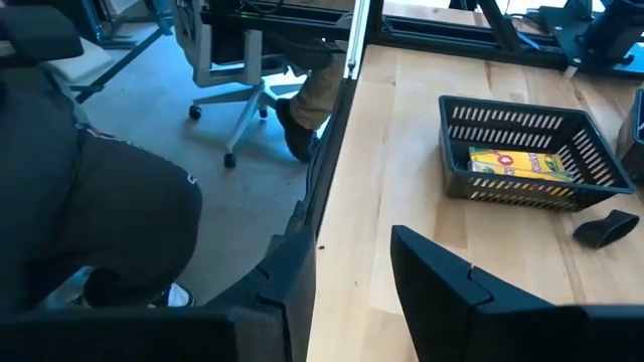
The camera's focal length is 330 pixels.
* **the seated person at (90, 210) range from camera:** 54.8 cm
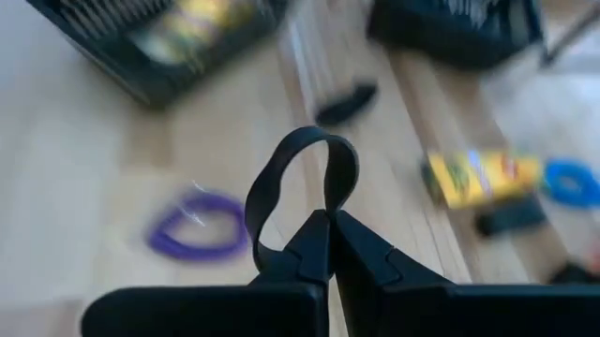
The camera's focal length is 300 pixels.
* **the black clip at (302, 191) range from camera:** 20.1 cm
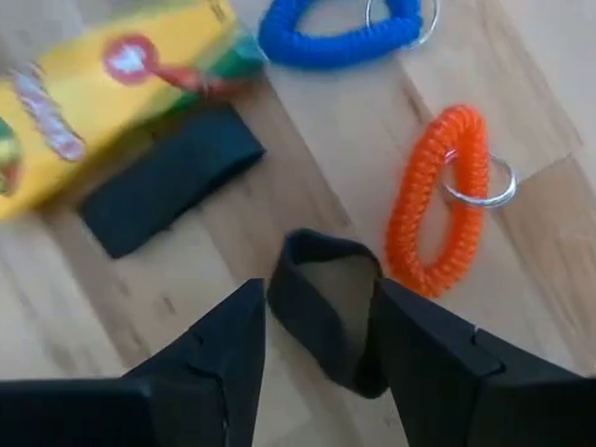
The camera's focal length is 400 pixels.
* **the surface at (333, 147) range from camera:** 13.8 cm
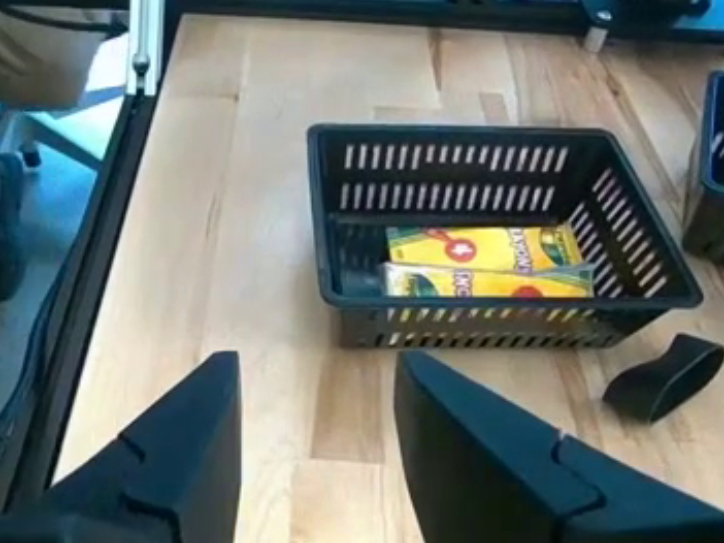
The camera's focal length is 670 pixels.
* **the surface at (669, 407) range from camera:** 31.1 cm
